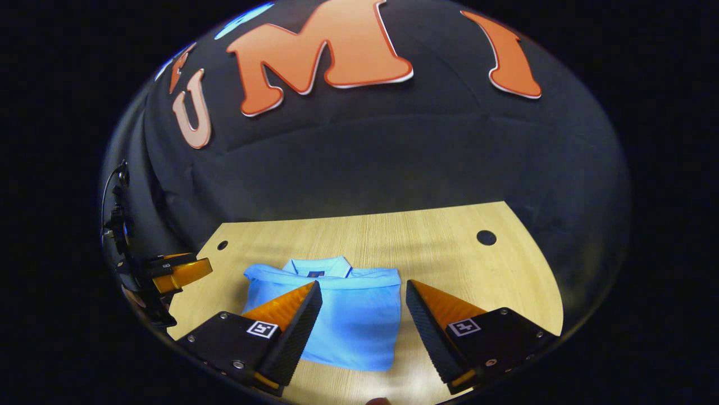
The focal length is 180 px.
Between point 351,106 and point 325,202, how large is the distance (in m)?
0.293

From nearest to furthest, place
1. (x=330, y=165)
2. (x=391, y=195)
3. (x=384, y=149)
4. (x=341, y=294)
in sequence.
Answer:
(x=341, y=294), (x=384, y=149), (x=330, y=165), (x=391, y=195)

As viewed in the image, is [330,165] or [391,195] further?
[391,195]

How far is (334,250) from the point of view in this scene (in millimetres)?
421

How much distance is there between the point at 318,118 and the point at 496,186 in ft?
1.533

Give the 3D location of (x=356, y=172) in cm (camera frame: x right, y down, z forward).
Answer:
(-1.0, -8.8, 40.1)

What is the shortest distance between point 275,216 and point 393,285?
44.4 cm

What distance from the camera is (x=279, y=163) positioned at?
0.396 meters

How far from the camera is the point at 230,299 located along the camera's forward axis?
1.008ft

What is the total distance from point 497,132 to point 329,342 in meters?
0.551

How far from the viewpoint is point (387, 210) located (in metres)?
0.490

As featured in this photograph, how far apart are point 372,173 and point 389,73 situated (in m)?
0.247

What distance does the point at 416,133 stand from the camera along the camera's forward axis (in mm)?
308

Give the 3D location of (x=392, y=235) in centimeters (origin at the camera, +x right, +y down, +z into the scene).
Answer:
(7.7, 7.7, 42.7)

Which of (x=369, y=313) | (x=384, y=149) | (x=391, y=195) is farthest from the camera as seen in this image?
(x=391, y=195)

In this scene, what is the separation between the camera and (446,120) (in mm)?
275

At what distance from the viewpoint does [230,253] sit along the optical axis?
45.8 cm

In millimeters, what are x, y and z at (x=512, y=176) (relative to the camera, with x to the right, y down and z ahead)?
(391, -90, 336)

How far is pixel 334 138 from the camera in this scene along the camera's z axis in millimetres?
338

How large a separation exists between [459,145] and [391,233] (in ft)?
0.910

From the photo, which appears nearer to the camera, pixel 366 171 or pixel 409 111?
pixel 409 111

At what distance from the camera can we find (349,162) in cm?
38.2

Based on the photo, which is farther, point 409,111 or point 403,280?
point 403,280
